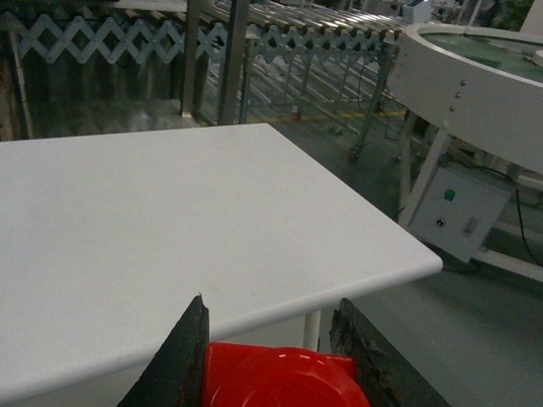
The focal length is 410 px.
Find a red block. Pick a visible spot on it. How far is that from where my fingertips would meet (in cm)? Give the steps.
Where the fingertips would meet: at (268, 309), depth ≈ 10.1 cm
Red block: at (292, 402), depth ≈ 6.5 cm
Ahead = object depth − fingertip depth = 6.5 − 10.1 = -3.6 cm
Right of the fingertips ≈ 0.1 cm
Down from the fingertips ≈ 0.7 cm
Straight-line distance = √(ahead² + right² + down²) = √((-3.6)² + 0.1² + 0.7²) = 3.7 cm
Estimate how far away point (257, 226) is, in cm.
57.5
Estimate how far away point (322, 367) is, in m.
0.072
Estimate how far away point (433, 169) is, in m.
1.538
